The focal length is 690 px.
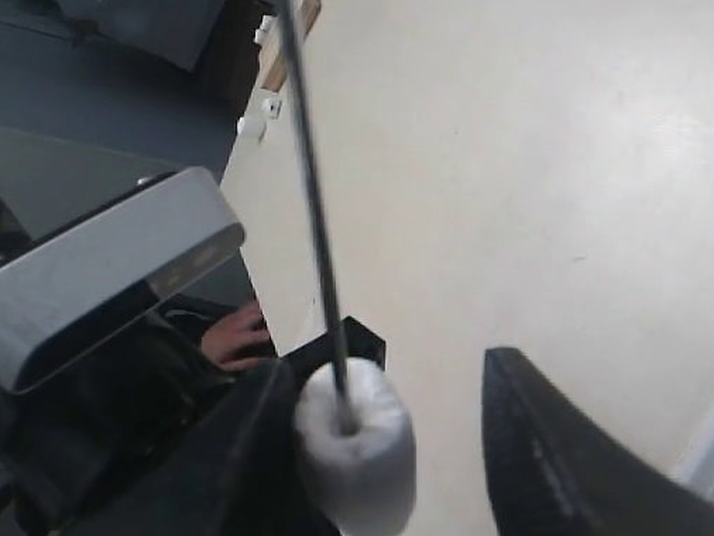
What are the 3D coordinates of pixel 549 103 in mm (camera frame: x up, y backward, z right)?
(79, -328, 93)

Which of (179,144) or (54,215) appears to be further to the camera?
(179,144)

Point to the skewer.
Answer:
(301, 120)

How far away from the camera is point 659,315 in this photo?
25.3 cm

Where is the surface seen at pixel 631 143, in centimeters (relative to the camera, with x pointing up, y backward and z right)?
(5.1, -27.9, 11.2)

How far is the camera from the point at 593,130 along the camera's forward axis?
0.981 feet

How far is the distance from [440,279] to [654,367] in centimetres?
15.1

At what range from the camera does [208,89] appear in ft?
6.07

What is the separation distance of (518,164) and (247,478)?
281mm

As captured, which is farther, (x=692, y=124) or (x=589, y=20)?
(x=589, y=20)

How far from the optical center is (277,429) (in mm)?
105

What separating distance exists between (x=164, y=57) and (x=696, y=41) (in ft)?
5.77

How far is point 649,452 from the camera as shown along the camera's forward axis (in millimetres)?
249

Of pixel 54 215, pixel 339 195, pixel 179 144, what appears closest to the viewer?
pixel 339 195

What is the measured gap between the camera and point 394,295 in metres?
0.43

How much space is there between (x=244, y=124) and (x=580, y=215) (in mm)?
523

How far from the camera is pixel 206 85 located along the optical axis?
6.056 ft

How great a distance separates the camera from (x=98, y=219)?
0.16m
